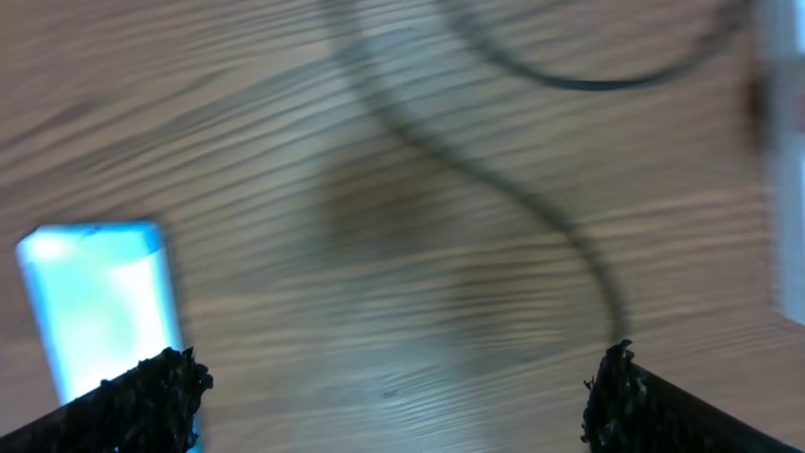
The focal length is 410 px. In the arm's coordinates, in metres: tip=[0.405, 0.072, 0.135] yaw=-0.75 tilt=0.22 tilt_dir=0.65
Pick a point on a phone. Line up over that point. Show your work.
Phone: at (94, 308)
Spot straight below the gripper: (390, 232)
Offset right in the image ≈ -0.171 m
Offset up in the image ≈ -0.045 m
Image right, in the arm's axes = (cos(yaw), sin(yaw)) = (cos(-0.75), sin(-0.75)) = (0.732, -0.682)
Image up, in the arm's axes = (-sin(yaw), cos(yaw)) = (0.682, 0.732)
Move = offset right × image right + offset up × image up = -0.171 × (0.732, -0.682) + (-0.045) × (0.682, 0.732) = (-0.156, 0.084) m
Goal = tip + move = (0.405, 0.072) + (-0.156, 0.084) = (0.249, 0.156) m
Distance to move = √((-0.156)² + 0.084²) = 0.177 m
Lined up before moving (within 0.02 m)? 0.177 ≥ 0.02, so no
